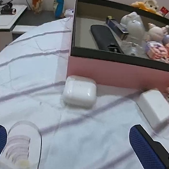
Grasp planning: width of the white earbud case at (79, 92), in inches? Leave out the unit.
1.7
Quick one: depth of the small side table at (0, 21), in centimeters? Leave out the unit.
86.8
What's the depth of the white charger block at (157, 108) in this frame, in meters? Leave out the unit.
0.175
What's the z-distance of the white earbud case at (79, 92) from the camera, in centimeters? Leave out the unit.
18.6
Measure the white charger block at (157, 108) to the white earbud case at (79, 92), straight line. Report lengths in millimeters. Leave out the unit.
112
